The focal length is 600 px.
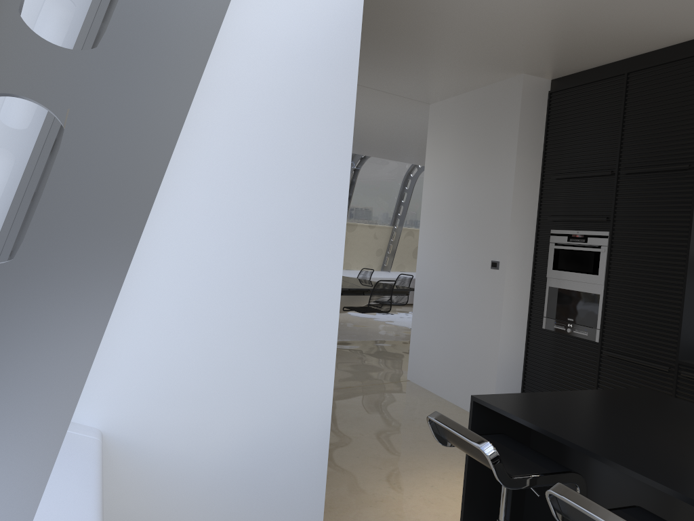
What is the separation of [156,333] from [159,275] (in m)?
0.24

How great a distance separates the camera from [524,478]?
1966mm

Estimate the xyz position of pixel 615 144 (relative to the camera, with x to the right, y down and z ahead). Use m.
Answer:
(1.95, -0.84, 4.37)

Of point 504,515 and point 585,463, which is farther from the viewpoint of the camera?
point 585,463

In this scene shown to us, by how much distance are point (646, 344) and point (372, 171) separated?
8.81 metres

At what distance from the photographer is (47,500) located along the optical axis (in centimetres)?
167

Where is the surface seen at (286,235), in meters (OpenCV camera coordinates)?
(-0.27, -0.11, 2.63)

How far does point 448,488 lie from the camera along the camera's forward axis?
3642mm

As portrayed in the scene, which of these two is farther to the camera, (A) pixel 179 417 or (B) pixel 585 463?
(A) pixel 179 417

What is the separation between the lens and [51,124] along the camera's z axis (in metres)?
2.12

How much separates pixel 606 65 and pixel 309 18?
112 inches

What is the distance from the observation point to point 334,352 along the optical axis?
2.76 meters

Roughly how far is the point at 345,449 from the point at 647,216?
2.60 meters

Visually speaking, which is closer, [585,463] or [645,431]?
[645,431]

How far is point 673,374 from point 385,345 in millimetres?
4731

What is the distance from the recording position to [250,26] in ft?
8.24

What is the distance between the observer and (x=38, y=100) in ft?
2.52

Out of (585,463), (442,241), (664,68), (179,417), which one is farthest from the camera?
(442,241)

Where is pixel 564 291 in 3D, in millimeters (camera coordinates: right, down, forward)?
(1711, 243, 4733)

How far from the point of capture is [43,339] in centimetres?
79

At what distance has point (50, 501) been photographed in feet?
5.51

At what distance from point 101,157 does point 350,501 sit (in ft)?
9.77

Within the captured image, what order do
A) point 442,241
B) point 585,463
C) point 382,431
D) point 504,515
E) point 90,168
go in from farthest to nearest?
point 442,241 > point 382,431 > point 585,463 > point 504,515 > point 90,168
